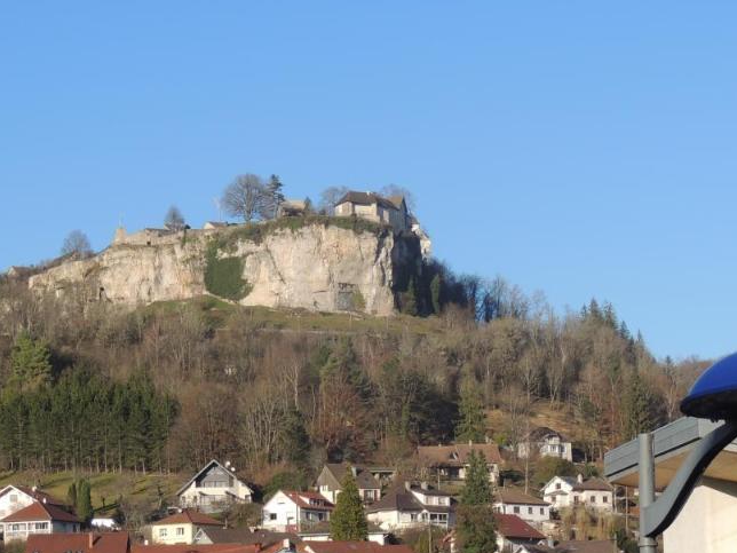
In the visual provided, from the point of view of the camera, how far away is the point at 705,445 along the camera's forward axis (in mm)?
7243

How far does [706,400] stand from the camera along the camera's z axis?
7093 millimetres

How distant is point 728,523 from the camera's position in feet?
95.6

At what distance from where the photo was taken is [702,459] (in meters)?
7.30

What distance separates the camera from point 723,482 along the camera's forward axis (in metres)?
29.1

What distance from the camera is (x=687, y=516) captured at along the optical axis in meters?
30.2
